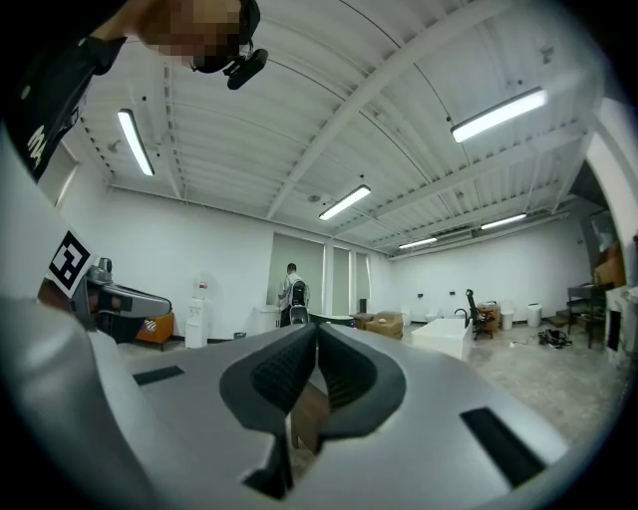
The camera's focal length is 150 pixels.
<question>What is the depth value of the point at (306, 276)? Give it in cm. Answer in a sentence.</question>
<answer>The point at (306, 276) has a depth from the camera of 380.0 centimeters.</answer>
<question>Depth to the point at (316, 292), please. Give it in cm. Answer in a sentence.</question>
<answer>The point at (316, 292) has a depth from the camera of 387.7 centimeters.</answer>
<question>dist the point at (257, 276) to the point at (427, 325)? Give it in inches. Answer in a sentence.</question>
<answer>Measured in 3D, the distance from the point at (257, 276) to the point at (427, 325) is 134.6 inches.</answer>
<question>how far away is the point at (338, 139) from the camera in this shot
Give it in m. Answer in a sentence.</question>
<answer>The point at (338, 139) is at a depth of 1.551 meters.</answer>
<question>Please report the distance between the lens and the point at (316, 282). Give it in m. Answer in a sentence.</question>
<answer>The camera sees the point at (316, 282) at a depth of 3.940 meters.</answer>
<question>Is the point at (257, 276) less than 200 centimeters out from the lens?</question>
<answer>No</answer>
